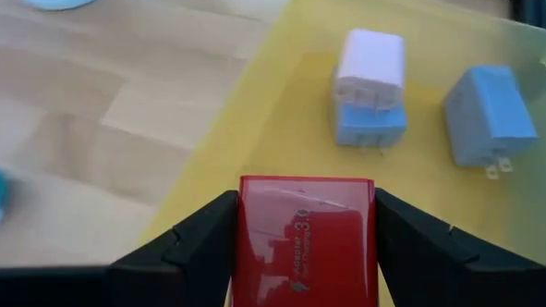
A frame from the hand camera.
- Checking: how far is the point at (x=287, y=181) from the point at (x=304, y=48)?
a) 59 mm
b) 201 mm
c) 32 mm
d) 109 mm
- b
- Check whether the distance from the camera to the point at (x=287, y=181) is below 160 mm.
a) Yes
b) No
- a
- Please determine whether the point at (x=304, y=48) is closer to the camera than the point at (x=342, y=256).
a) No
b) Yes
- a
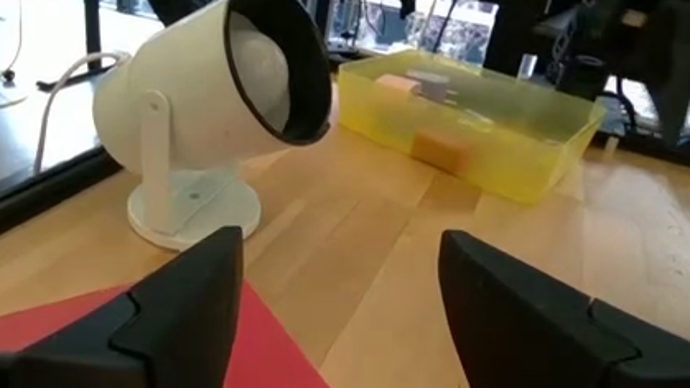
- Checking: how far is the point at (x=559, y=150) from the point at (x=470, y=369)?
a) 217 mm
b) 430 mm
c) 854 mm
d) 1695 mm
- b
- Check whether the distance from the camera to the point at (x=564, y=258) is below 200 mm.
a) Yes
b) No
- b
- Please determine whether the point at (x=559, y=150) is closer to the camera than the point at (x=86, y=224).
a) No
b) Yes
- a
